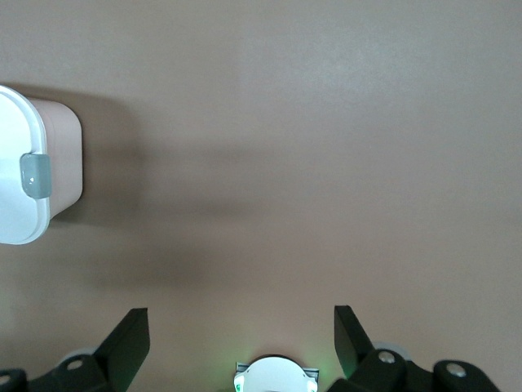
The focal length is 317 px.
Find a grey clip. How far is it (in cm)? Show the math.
Pixel: (34, 177)
Opposite edges: (34, 154), (38, 198)
Span in the image = sqrt((38 - 34)**2 + (198 - 154)**2) = 44 px
Physical span ~ 6.4 cm
Depth = focal length * physical span / span in the image = 317 * 6.4 / 44 = 46.1 cm
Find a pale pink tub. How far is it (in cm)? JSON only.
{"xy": [59, 155], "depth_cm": 49.6}
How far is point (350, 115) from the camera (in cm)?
54.5
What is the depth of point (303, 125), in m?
0.555
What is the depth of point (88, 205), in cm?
62.8
